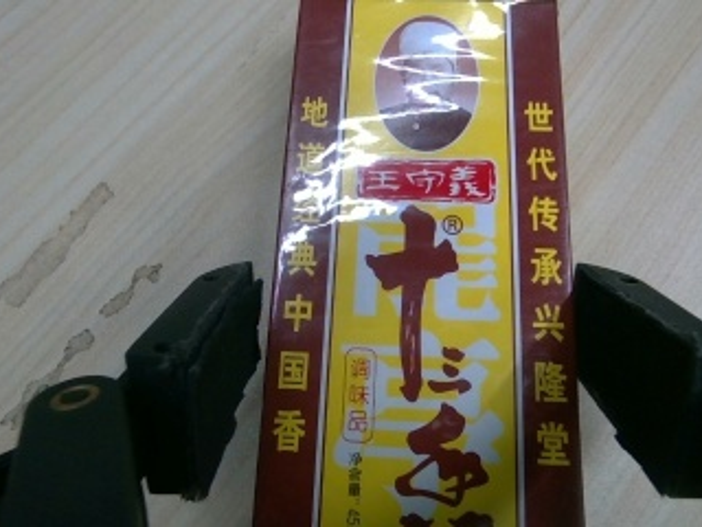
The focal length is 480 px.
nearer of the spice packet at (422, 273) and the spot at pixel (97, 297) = spice packet at (422, 273)
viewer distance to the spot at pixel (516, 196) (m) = 0.095
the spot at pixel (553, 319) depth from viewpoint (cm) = 8.0
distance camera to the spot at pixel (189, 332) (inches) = 2.7
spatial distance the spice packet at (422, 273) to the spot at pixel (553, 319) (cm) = 2.6
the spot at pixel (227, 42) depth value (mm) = 139
